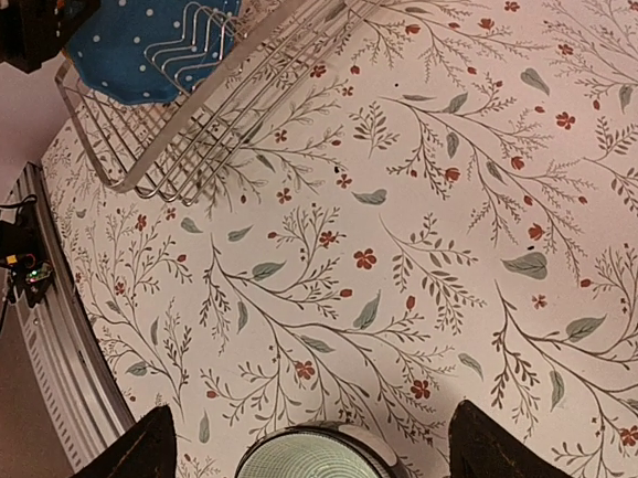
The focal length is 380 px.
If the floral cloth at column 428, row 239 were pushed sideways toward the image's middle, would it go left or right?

left

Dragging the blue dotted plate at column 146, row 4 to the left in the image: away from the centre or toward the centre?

away from the centre

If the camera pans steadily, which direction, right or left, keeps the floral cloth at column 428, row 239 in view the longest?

right

